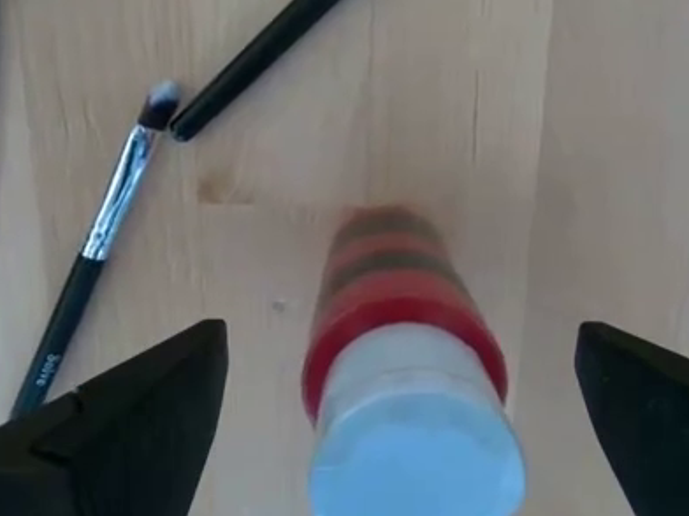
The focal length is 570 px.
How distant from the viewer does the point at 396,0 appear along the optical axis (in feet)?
0.478

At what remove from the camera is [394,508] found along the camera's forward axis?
0.070m

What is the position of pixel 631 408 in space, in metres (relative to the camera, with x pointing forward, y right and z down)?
(0.088, 0.045, 0.023)

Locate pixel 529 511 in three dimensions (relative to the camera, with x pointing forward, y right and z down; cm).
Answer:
(18.6, 6.0, 8.3)

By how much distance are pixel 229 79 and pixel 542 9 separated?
0.271 feet

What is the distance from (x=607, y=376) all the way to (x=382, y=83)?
93mm

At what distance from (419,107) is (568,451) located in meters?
0.117

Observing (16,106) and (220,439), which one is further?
(220,439)

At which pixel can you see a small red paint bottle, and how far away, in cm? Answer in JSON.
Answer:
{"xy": [405, 313], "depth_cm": 8.8}

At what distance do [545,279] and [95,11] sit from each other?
0.143m

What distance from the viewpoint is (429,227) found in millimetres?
159

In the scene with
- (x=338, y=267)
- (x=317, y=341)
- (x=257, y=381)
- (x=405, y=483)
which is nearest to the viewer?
(x=405, y=483)

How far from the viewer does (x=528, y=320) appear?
168 mm

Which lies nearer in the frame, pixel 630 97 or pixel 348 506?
pixel 348 506

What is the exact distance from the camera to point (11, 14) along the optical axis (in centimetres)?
15.0

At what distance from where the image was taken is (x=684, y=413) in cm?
7.6

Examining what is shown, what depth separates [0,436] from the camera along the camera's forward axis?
0.065m

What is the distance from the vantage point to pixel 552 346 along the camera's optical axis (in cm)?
17.0
